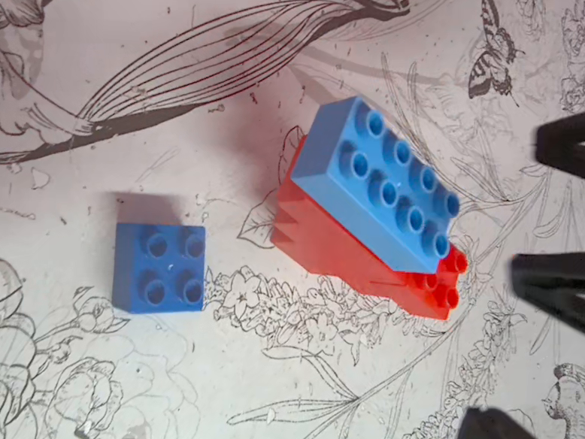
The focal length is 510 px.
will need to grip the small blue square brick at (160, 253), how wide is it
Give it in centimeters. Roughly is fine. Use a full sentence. A gripper closing on the small blue square brick at (160, 253) needs an opening of about 4 cm.
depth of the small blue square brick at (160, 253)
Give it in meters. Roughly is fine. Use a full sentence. The distance from the camera to the small blue square brick at (160, 253) is 0.19 m.
